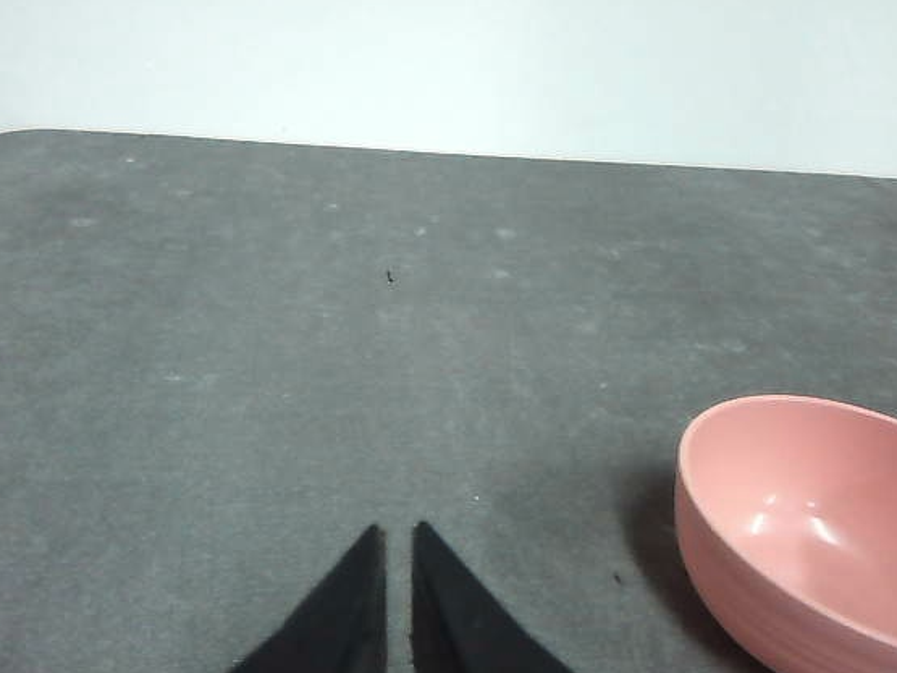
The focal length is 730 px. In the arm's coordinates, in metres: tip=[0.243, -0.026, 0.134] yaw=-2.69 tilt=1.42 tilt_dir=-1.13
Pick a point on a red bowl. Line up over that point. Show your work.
Red bowl: pixel (802, 539)
Spot straight below the gripper: below the picture
Offset right in the picture ≈ 0.163 m
Offset up in the picture ≈ 0.127 m
Picture right, in the arm's axes = (cos(yaw), sin(yaw)) = (cos(-2.69), sin(-2.69)) = (-0.900, -0.436)
Picture up, in the arm's axes = (-sin(yaw), cos(yaw)) = (0.436, -0.900)
Move = offset right × picture right + offset up × picture up = 0.163 × (-0.900, -0.436) + 0.127 × (0.436, -0.900) = (-0.091, -0.185) m
Goal = tip + move = (0.243, -0.026) + (-0.091, -0.185) = (0.152, -0.211) m
Distance to move = √((-0.091)² + (-0.185)²) = 0.206 m
Lined up already (within 0.02 m)? 0.206 ≥ 0.02, so no
